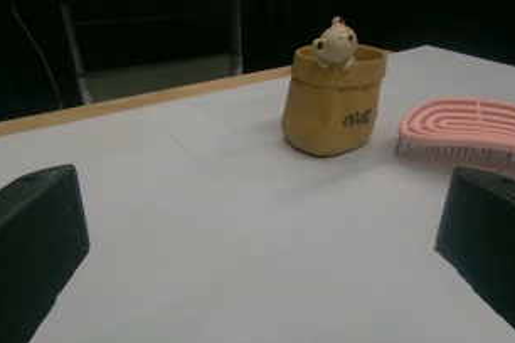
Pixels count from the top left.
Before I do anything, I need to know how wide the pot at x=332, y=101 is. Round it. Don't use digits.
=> three inches
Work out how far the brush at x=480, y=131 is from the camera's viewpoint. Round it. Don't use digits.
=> eleven inches
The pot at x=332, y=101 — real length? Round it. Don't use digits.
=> four inches
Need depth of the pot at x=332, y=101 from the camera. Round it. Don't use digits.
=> eleven inches
